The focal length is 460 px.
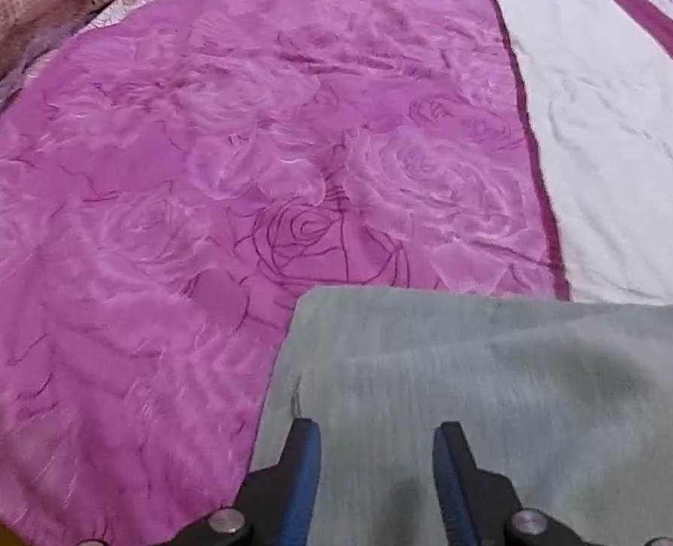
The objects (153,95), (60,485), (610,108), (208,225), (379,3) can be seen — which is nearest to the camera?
(60,485)

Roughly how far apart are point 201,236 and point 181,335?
0.181 ft

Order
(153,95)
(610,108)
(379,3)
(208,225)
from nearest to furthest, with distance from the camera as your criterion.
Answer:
(208,225), (153,95), (610,108), (379,3)

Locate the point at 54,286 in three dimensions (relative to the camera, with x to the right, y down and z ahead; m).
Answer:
(-0.118, 0.003, 0.168)

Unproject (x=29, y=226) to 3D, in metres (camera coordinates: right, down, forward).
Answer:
(-0.158, -0.027, 0.199)

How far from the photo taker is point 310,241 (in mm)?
206

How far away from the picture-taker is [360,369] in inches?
6.15

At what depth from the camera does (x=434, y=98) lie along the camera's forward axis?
1.005ft

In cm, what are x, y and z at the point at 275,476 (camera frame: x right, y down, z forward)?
(-1.4, 4.3, 9.2)

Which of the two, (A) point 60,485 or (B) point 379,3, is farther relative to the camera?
(B) point 379,3

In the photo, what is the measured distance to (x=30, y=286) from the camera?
0.170 m

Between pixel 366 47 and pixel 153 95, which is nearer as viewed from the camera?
pixel 153 95

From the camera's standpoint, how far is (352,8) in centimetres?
42.3

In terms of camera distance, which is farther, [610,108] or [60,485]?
[610,108]

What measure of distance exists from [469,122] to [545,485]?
0.233 m

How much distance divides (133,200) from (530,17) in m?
0.499

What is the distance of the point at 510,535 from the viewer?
2.67 inches

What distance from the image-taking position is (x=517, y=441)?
14.0cm

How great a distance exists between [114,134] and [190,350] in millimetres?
171

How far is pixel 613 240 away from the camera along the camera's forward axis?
0.223 metres

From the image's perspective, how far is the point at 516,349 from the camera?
162 mm

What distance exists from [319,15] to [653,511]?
463mm
